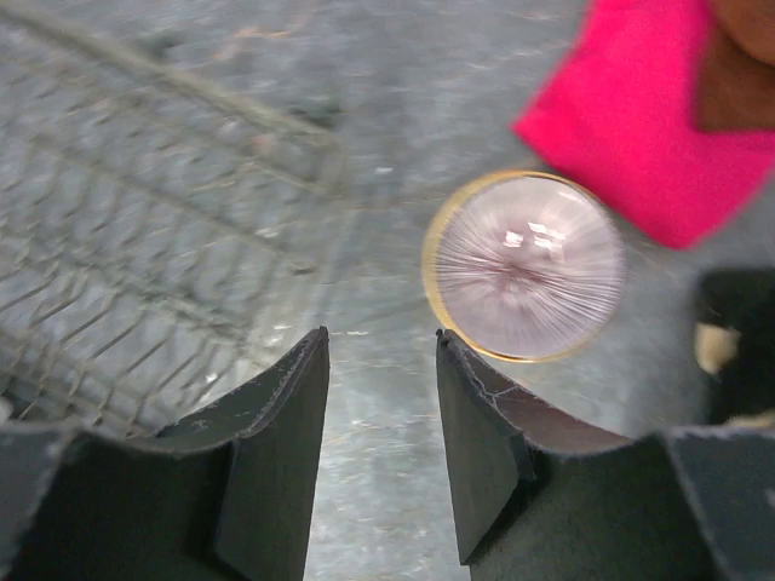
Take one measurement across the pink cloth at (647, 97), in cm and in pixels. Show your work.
Real size ≈ 16.0 cm
Edge pixels: (576, 47), (763, 180)
Apparent size = √((763 − 576)² + (180 − 47)²) = 229 px
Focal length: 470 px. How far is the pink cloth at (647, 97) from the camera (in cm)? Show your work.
Distance = focal length × real size / apparent size = 470 × 16.0 / 229 = 32.8 cm
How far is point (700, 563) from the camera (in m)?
0.031
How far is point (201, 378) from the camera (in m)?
0.391
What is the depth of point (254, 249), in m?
0.385
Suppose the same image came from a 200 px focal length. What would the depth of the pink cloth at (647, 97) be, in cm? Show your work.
Distance = focal length × real size / apparent size = 200 × 16.0 / 229 = 14.0 cm
